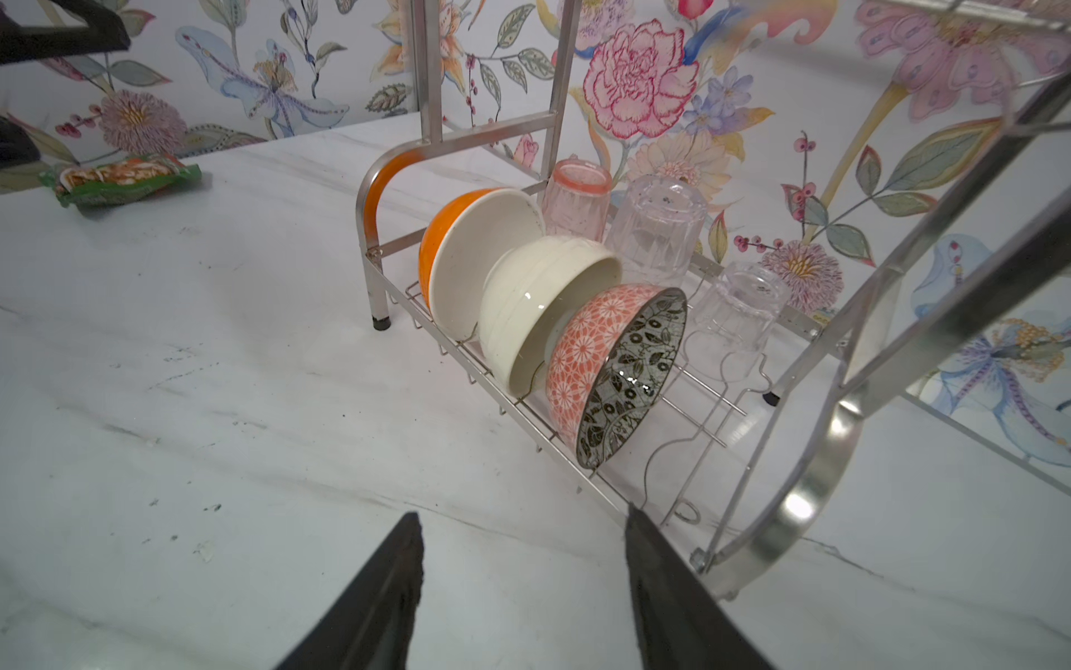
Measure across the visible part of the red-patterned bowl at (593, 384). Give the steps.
True span ≈ 9.2 cm
Edges: (571, 444), (649, 285)
Span in the image = √((649 - 571)² + (444 - 285)²) = 177 px
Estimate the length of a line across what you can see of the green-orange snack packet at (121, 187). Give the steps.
True span ≈ 4.8 cm
Edges: (117, 161), (124, 203)
Span in the image = √((124 - 117)² + (203 - 161)²) = 43 px
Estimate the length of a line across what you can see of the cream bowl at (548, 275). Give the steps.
True span ≈ 9.2 cm
Edges: (486, 358), (586, 239)
Span in the image = √((586 - 486)² + (358 - 239)²) = 155 px
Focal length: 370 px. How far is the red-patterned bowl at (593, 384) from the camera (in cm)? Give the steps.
Depth = focal length × true span / span in the image = 370 × 9.2 / 177 = 19.2 cm
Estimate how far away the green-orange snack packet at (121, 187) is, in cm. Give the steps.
Depth = focal length × true span / span in the image = 370 × 4.8 / 43 = 41.3 cm
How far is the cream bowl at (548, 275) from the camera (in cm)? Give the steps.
Depth = focal length × true span / span in the image = 370 × 9.2 / 155 = 22.0 cm
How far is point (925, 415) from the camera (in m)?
0.38
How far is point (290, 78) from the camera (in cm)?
62.0
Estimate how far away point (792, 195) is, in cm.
43.5
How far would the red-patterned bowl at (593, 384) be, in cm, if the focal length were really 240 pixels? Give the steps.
Depth = focal length × true span / span in the image = 240 × 9.2 / 177 = 12.5 cm
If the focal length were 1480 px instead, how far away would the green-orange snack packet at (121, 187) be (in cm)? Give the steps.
Depth = focal length × true span / span in the image = 1480 × 4.8 / 43 = 165.2 cm
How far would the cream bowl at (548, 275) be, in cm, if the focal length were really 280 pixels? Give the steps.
Depth = focal length × true span / span in the image = 280 × 9.2 / 155 = 16.6 cm
